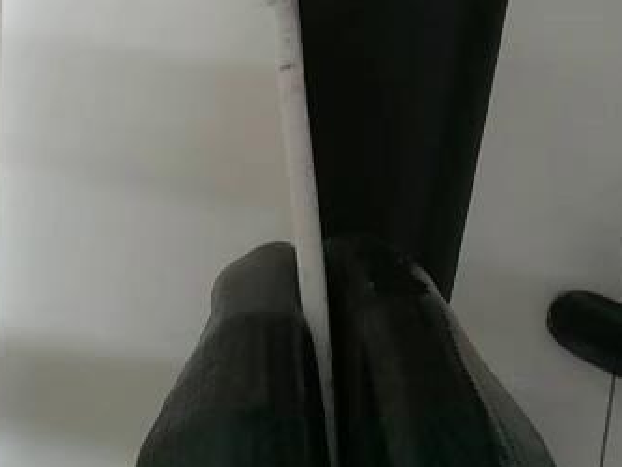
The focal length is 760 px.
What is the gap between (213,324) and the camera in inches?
3.08

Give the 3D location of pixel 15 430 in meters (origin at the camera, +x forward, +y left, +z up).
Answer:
(0.142, 0.054, -0.036)

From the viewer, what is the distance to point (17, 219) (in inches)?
5.95

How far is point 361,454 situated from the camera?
0.068 m

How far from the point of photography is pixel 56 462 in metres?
0.141

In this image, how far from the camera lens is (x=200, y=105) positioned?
0.499 ft

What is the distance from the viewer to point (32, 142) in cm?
15.5

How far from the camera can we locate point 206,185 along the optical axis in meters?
0.148

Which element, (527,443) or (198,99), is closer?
(527,443)

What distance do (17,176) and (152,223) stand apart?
3.1cm

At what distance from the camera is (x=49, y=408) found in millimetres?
142

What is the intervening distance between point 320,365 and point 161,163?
8.5cm

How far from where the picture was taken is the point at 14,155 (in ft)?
0.508

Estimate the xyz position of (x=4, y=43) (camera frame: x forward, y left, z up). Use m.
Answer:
(0.163, 0.066, 0.041)

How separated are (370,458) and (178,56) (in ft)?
0.357

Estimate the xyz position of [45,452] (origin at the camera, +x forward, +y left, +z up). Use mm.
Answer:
(141, 48, -40)

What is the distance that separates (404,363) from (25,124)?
116mm

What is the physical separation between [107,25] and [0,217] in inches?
1.78

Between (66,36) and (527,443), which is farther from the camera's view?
(66,36)

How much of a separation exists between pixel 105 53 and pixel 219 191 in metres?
0.040
